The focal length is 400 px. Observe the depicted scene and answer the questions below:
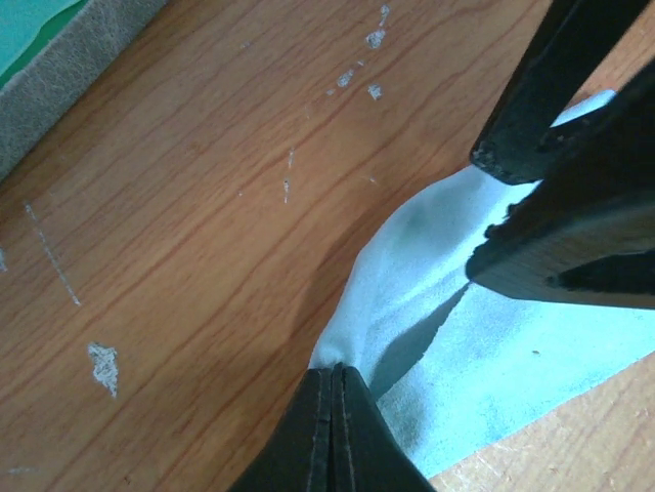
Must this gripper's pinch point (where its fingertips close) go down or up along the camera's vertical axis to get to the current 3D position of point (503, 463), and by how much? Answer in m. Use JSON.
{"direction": "down", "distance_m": 0.020}

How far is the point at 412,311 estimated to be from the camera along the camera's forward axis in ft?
0.333

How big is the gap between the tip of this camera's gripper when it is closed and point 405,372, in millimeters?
19

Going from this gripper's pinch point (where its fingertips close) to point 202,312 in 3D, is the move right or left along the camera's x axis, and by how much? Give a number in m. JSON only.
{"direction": "left", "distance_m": 0.032}

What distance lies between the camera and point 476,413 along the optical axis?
100 millimetres

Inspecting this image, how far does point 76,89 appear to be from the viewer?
100 mm

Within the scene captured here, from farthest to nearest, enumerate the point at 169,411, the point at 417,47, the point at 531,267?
1. the point at 417,47
2. the point at 169,411
3. the point at 531,267

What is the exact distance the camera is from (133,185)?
4.06 inches

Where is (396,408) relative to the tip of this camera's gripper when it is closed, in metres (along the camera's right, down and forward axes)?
(0.016, 0.004, 0.001)

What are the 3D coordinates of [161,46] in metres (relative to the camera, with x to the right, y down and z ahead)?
(-0.045, -0.055, 0.110)

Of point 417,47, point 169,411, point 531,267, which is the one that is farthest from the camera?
point 417,47

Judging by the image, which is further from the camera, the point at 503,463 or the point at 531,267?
the point at 503,463

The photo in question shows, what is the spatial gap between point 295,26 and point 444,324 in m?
0.093

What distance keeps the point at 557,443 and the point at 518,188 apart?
0.067 meters

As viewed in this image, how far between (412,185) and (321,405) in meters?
0.063

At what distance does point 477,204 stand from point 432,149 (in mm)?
20

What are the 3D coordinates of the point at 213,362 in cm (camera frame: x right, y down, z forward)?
(-2.7, 2.8, 9.8)

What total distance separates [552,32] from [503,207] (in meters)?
0.050

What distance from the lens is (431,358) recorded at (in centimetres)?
9.9

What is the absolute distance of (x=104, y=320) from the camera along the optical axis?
0.098m

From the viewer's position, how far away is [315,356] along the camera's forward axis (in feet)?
0.316

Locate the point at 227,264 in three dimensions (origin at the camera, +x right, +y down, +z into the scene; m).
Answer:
(-0.025, 0.004, 0.102)

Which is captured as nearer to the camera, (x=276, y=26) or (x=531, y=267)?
(x=531, y=267)

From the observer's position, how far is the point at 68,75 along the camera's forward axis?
0.315 feet

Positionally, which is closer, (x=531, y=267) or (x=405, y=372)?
(x=531, y=267)

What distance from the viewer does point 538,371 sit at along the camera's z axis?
104 millimetres
